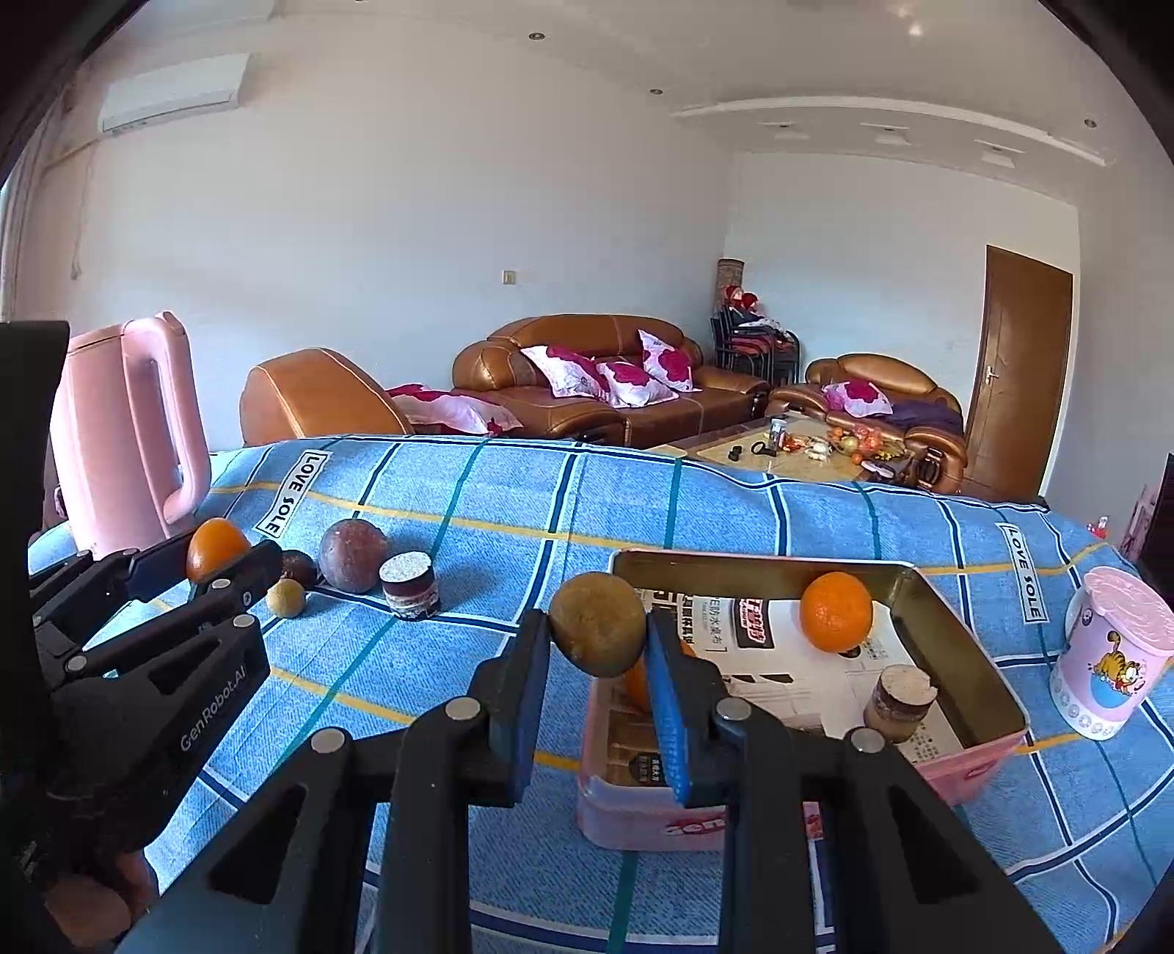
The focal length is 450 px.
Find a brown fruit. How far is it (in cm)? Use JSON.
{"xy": [596, 614], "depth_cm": 11.1}
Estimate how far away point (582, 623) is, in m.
0.110
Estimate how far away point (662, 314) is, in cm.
352.7
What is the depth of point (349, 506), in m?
0.325
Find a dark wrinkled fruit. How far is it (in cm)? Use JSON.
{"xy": [299, 564], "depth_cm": 26.1}
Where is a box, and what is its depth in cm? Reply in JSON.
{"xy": [625, 813], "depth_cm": 12.0}
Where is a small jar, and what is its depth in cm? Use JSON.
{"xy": [409, 577], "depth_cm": 24.3}
